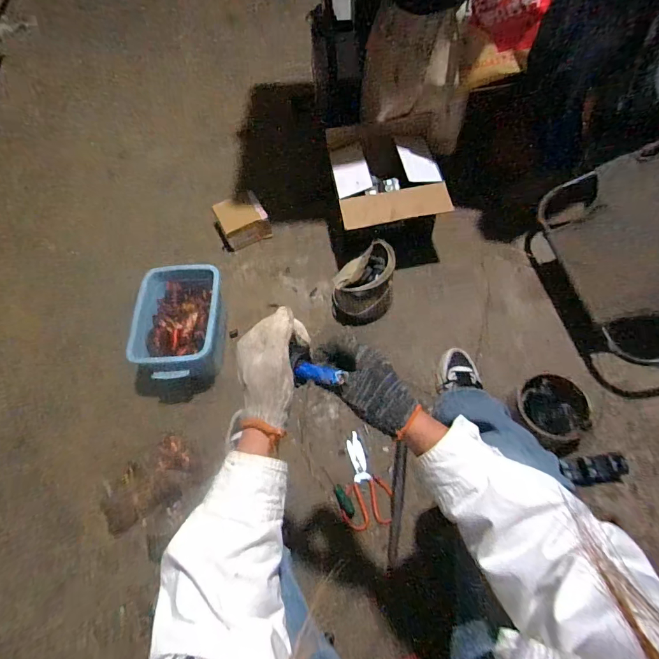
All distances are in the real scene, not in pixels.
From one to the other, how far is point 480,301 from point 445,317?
0.101 meters

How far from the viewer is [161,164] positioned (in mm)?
1434

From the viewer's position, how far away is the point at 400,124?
95.3 cm

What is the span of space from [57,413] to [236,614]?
0.907 m

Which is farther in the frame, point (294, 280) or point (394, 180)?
point (294, 280)

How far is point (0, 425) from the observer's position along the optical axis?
1.018 metres

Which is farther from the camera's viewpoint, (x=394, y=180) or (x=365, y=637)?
(x=394, y=180)

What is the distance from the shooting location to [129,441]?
37.02 inches

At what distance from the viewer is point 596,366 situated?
1.010 m

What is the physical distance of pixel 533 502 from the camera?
37.9 cm

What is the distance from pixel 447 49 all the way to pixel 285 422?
84.9 cm

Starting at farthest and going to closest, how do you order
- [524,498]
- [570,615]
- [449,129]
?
1. [449,129]
2. [524,498]
3. [570,615]

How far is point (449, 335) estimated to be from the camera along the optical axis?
1074 millimetres

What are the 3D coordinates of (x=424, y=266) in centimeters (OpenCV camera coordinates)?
(26.9, -18.0, 112.6)

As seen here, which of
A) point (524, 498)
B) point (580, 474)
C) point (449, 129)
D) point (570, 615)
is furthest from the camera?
point (449, 129)

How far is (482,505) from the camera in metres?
0.390

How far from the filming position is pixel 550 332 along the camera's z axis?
100.7 cm

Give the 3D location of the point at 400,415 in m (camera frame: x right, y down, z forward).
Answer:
(0.073, 0.089, 0.410)

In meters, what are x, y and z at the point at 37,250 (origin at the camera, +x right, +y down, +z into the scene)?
(-0.961, -0.259, 1.308)

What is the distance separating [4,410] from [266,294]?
0.743 metres

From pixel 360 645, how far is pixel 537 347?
0.772m

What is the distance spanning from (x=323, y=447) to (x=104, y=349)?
67.4cm

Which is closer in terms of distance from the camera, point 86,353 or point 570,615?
point 570,615
